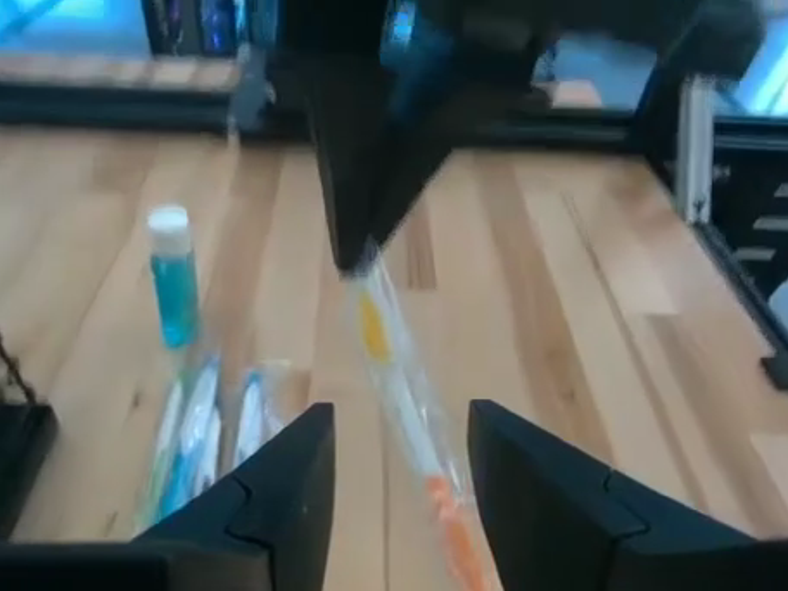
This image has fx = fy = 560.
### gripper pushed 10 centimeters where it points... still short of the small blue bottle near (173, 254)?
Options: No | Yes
Yes

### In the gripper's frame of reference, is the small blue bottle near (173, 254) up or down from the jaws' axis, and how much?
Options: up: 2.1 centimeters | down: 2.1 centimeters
down: 2.1 centimeters

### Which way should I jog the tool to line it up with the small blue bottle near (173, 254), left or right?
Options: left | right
left

